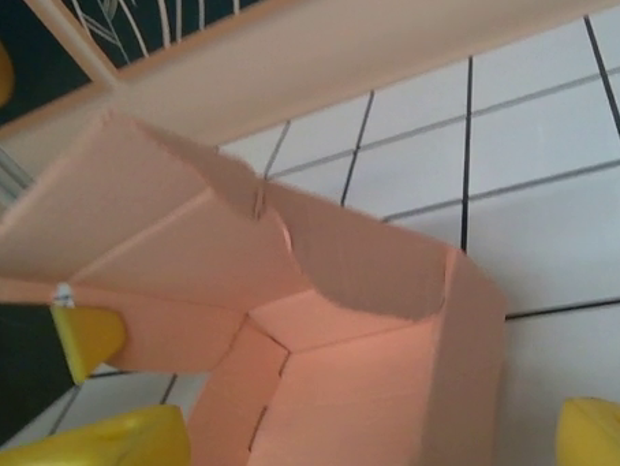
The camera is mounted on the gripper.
> In this picture, how far from the camera is the larger panel at column 114, row 207? Answer in m.
0.178 metres
> In this picture, how far from the camera is the paper box at column 358, row 406? Answer in m.
0.265 metres
> In this picture, how far from the camera is point column 499, row 223? Answer in m.
0.317 metres
> In this picture, how far from the camera is point column 14, row 26? Answer in m.
0.635 metres
> In this picture, how far from the camera is point column 531, row 302? Answer in m.
0.266 metres
> In this picture, how far from the camera is point column 99, row 166? Answer in m.
0.154 metres
